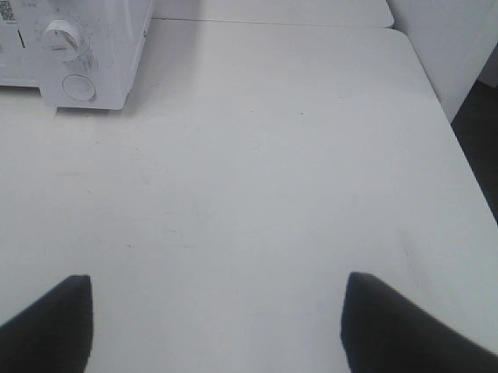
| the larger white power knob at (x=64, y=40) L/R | Left |
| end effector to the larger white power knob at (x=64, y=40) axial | 0.358 m |
